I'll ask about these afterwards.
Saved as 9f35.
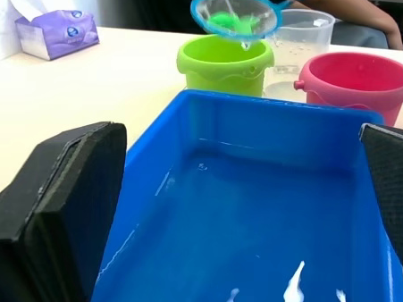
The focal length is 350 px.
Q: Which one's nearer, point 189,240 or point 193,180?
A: point 189,240
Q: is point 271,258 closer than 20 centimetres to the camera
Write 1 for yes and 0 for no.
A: 0
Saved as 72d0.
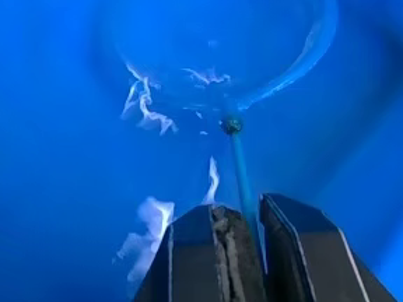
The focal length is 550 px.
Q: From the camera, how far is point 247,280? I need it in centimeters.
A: 6.9 centimetres
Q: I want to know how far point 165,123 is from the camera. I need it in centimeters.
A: 17.1 centimetres
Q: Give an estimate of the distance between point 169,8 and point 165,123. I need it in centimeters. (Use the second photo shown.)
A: 4.1 centimetres
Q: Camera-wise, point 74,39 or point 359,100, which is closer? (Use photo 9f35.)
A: point 359,100
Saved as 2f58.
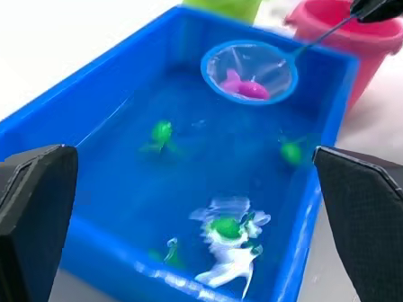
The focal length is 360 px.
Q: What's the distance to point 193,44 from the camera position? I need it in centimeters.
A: 39.7 centimetres
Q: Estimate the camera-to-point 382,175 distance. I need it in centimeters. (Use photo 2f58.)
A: 7.3 centimetres
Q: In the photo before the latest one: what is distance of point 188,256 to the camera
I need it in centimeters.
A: 7.0 centimetres
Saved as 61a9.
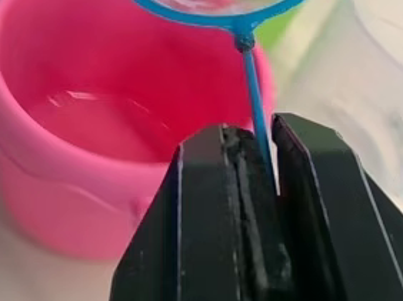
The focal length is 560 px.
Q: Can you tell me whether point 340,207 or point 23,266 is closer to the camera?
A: point 340,207
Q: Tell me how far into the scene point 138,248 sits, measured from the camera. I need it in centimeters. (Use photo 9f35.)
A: 27.7 centimetres
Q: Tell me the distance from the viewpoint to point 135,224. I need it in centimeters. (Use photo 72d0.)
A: 15.8 centimetres
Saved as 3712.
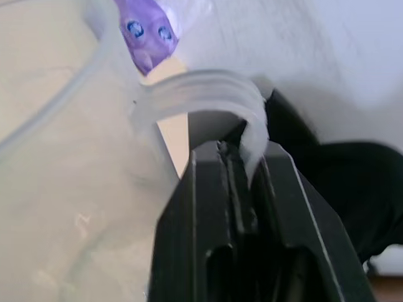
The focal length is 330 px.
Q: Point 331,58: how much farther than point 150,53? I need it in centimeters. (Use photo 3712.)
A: 13.4 centimetres
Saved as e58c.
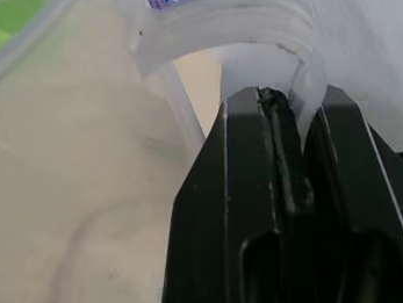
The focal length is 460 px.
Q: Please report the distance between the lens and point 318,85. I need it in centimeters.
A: 7.1 centimetres
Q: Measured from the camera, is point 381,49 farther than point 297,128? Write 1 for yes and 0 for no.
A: 1
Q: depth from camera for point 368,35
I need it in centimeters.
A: 75.7 centimetres
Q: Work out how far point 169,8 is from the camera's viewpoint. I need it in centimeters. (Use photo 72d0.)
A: 18.6 centimetres
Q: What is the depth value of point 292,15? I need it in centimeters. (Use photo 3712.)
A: 60.2 centimetres
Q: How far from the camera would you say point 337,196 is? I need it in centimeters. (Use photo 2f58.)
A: 8.9 centimetres
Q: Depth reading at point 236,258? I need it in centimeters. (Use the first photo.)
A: 26.3 centimetres
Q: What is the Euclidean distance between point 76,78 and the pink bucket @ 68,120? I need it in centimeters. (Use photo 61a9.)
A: 2.1 centimetres
